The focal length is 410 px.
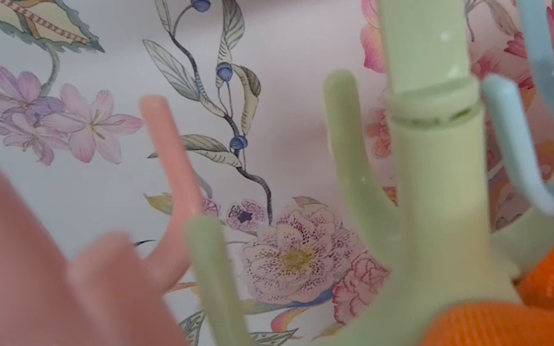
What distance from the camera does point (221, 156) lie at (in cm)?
35.1

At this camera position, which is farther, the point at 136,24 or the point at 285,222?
the point at 285,222

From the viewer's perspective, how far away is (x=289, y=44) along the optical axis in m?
0.30

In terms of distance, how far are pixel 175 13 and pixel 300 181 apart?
0.509ft

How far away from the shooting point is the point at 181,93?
1.055 ft

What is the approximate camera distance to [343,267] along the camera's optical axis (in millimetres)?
422

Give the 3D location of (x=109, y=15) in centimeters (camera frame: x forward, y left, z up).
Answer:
(29.2, 10.2, 9.6)

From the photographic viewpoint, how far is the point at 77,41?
0.995ft

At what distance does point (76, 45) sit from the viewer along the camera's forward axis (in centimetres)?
30.5

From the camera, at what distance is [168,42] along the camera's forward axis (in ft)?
0.99

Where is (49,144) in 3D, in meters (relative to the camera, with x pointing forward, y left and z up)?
(0.347, 0.155, 0.022)

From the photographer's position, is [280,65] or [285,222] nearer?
[280,65]

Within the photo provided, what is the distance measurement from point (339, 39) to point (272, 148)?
10.0cm

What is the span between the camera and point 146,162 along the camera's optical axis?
35.4cm

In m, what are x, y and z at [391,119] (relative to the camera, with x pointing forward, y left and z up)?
(0.065, -0.019, 0.008)

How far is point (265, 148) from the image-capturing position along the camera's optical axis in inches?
13.64

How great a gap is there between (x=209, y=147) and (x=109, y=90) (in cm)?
7.6

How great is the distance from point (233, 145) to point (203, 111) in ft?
0.11

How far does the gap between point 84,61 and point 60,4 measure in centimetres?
3.5

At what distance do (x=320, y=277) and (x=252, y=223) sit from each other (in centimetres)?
9.3
